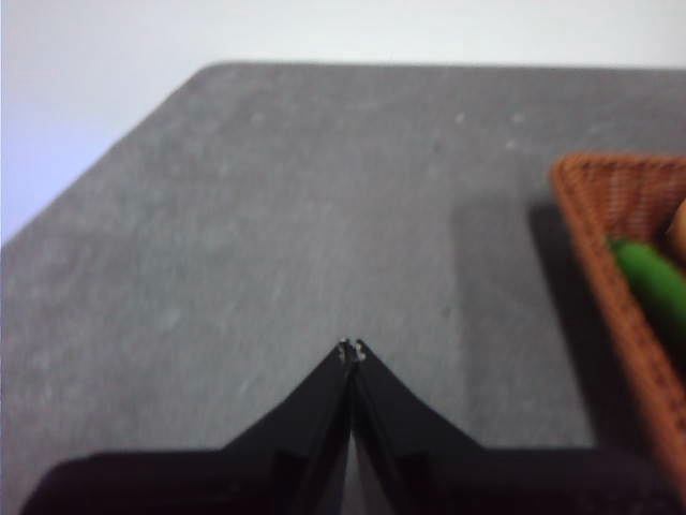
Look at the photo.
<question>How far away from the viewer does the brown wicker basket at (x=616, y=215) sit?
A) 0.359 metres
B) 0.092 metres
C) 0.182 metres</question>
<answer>A)</answer>
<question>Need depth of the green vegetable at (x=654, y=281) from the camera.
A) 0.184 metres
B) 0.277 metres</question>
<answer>B)</answer>
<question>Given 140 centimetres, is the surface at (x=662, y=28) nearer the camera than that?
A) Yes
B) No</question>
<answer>A)</answer>
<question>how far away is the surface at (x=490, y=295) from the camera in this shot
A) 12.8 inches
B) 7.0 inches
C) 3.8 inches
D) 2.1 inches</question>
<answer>A)</answer>
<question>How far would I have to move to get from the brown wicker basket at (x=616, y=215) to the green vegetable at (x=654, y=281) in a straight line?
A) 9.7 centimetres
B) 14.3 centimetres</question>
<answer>A)</answer>
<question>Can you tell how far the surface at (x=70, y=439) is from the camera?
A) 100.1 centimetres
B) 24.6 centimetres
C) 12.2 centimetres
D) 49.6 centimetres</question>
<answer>B)</answer>
